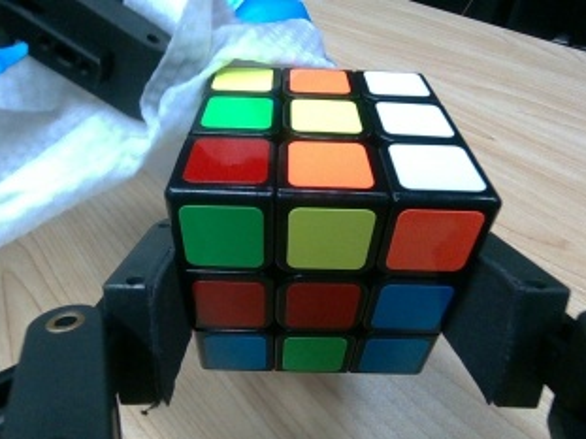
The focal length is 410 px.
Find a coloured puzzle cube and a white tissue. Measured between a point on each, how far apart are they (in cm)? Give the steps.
Coloured puzzle cube: at (332, 196), depth ≈ 6.9 cm
White tissue: at (38, 146), depth ≈ 10.6 cm
Offset across the image ≈ 7.3 cm
Depth offset = 10.6 − 6.9 = 3.7 cm
Total distance = √(offset across the image² + depth offset²) = √(7.3² + 3.7²) = 8.2 cm
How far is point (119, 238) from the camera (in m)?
0.21
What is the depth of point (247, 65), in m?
0.10
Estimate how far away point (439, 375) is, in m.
0.16
